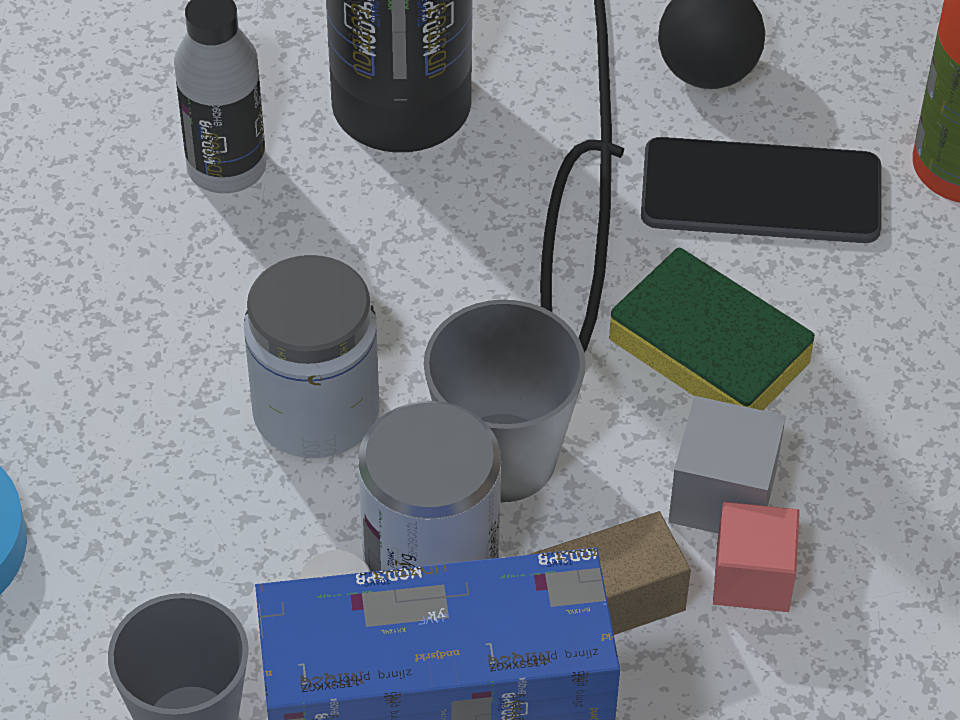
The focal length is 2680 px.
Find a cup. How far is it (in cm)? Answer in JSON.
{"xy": [511, 382], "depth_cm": 151.2}
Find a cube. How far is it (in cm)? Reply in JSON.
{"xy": [756, 557], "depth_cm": 142.8}
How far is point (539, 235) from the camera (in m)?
1.615
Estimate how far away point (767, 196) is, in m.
1.625
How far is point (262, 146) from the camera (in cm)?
162.7
